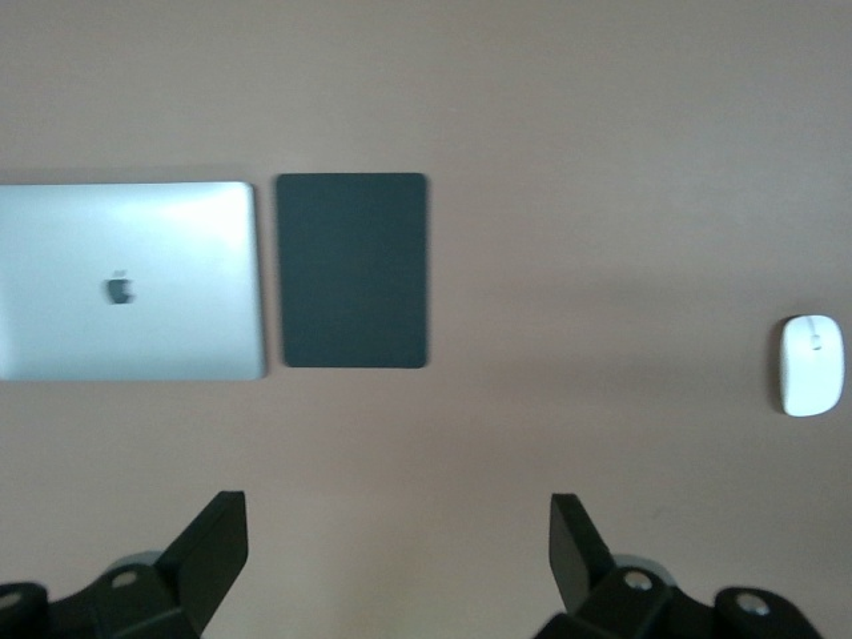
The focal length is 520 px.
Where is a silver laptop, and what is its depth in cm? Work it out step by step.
Location: (128, 280)
Opposite edges: (130, 184), (132, 379)
Apparent span = sqrt((132 - 130)^2 + (379 - 184)^2) = 195 px
Real span: about 21.1 cm
Distance = focal length * real span / apparent span = 520 * 21.1 / 195 = 56.3 cm
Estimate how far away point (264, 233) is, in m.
0.545
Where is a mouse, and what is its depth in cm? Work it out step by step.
Location: (812, 338)
Opposite edges: (812, 316), (812, 414)
Apparent span = 414 - 316 = 98 px
Real span: about 10.9 cm
Distance = focal length * real span / apparent span = 520 * 10.9 / 98 = 57.8 cm
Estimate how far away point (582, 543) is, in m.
0.121
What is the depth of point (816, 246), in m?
0.543
